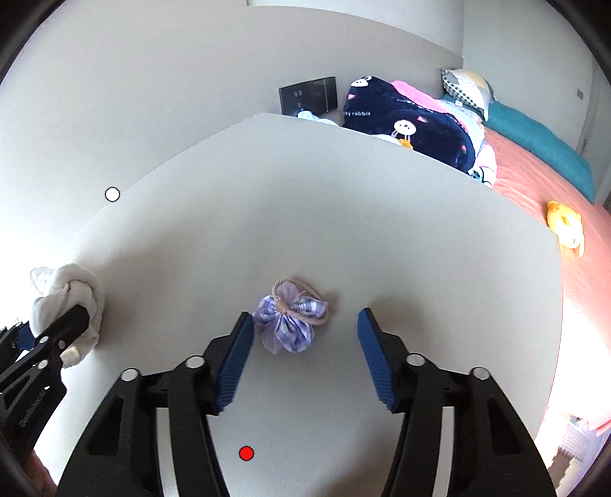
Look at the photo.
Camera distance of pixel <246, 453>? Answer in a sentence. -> Its depth is about 8.3 centimeters.
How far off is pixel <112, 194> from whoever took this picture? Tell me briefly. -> 23.7 centimeters from the camera.
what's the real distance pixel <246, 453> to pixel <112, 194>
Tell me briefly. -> Around 34.2 centimeters, point to point.
